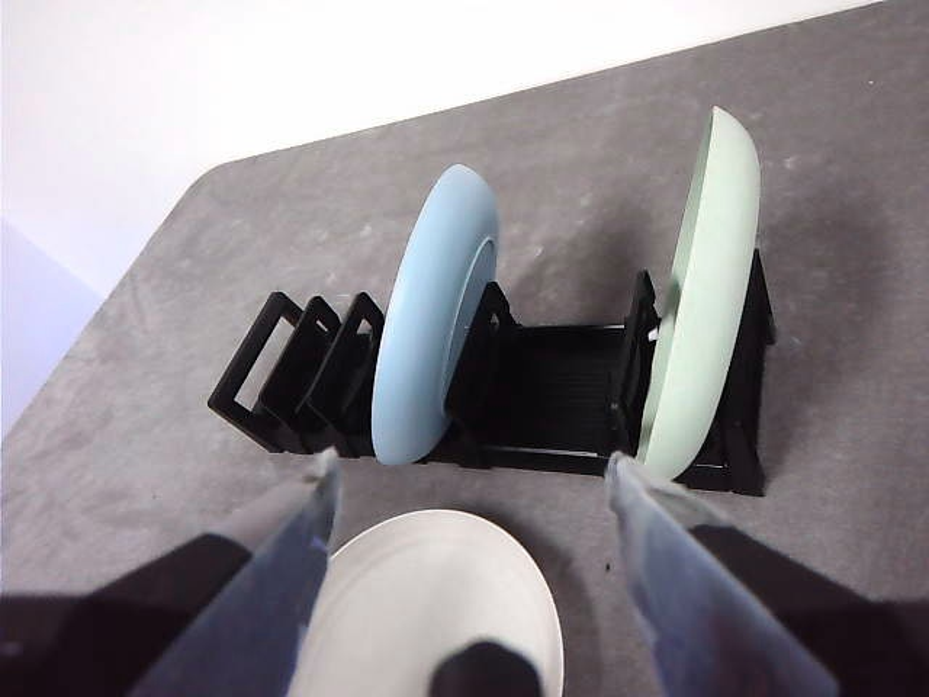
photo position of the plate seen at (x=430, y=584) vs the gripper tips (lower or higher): lower
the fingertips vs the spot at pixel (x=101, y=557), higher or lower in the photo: higher
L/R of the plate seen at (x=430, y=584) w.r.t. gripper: left
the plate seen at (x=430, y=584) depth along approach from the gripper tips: 21.8 centimeters
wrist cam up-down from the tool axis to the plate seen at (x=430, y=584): 21.9 centimeters down
